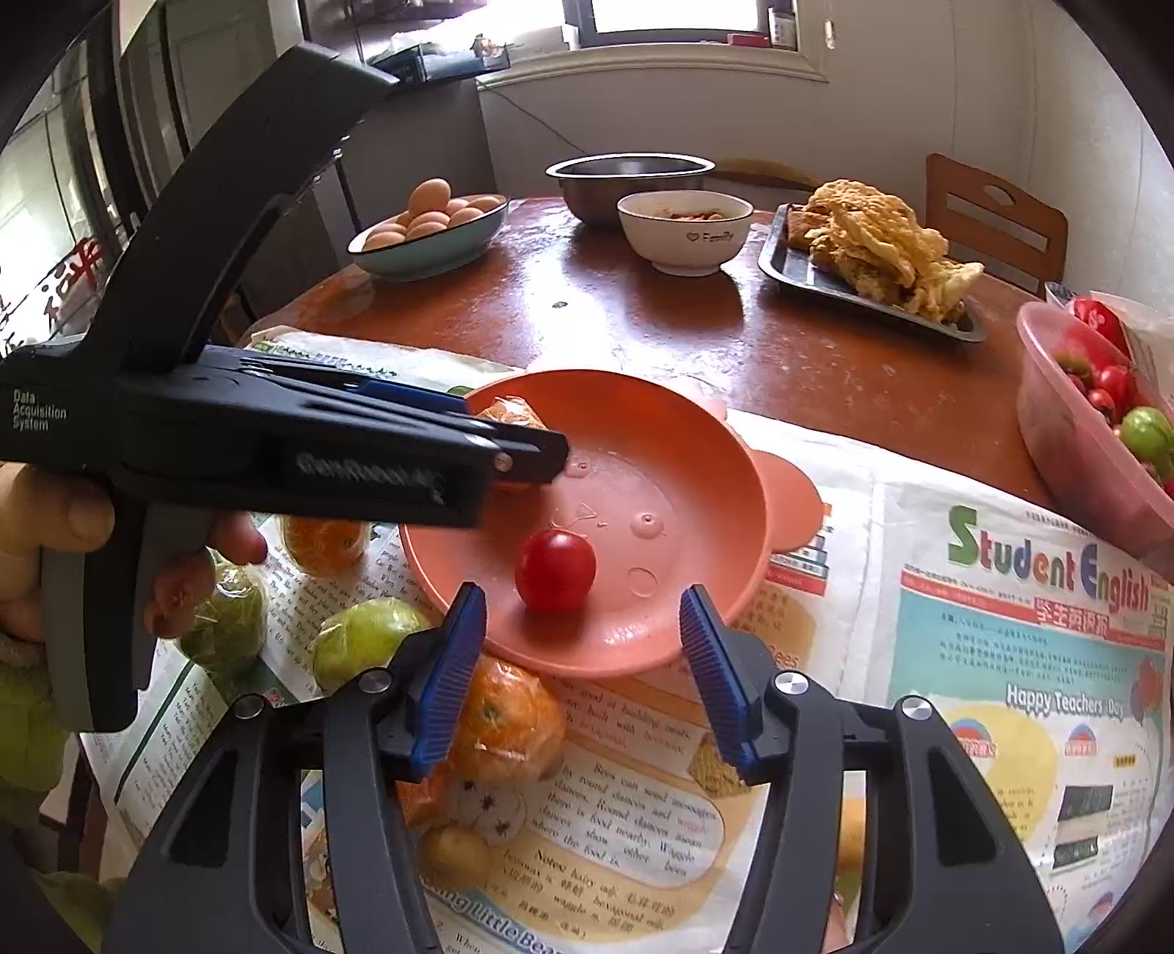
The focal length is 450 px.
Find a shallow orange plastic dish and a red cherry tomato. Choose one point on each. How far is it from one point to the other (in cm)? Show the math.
Shallow orange plastic dish: at (674, 505), depth ≈ 18.5 cm
Red cherry tomato: at (556, 564), depth ≈ 14.9 cm
Difference in the image plane ≈ 5.0 cm
Depth difference = 18.5 − 14.9 = 3.6 cm
Total distance = √(difference in the image plane² + depth difference²) = √(5.0² + 3.6²) = 6.2 cm
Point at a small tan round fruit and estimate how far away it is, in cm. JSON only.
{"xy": [450, 853], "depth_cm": 9.4}
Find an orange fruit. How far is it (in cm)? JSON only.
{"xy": [511, 730], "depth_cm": 10.6}
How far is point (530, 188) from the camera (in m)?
1.080
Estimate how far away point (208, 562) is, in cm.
9.4
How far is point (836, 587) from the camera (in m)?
0.153
